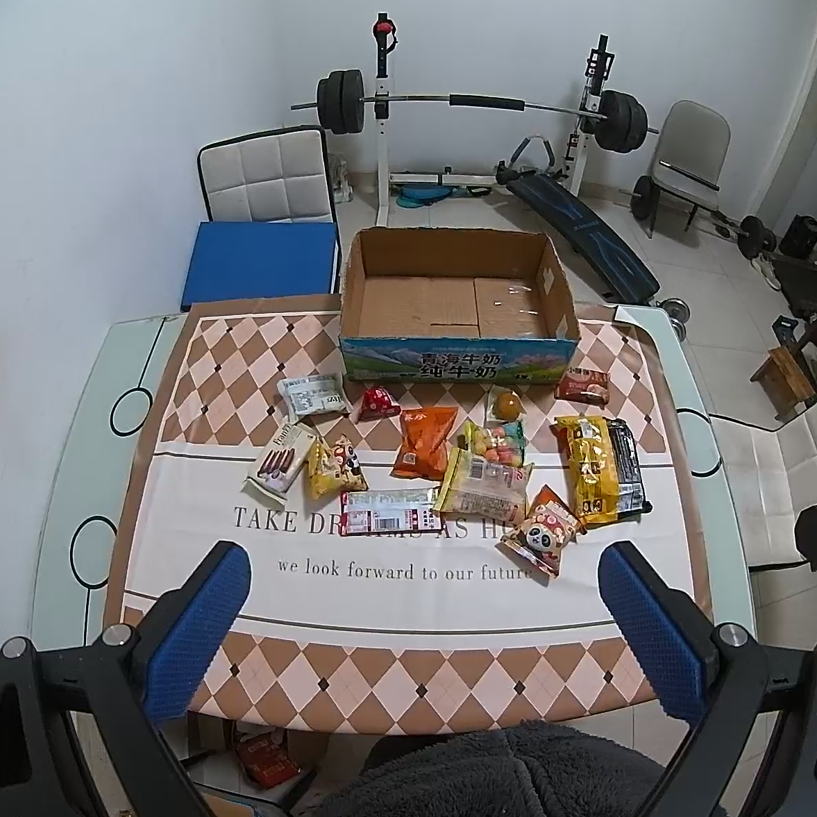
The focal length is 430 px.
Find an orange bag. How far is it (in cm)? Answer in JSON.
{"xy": [425, 442], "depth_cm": 53.3}
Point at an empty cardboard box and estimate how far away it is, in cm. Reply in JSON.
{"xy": [461, 295], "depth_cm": 69.5}
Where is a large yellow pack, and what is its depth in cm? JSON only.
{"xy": [593, 468], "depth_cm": 50.7}
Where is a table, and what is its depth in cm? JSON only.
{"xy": [73, 475], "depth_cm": 53.8}
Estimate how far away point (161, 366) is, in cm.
64.8
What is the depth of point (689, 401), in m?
0.604
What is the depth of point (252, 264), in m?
1.044
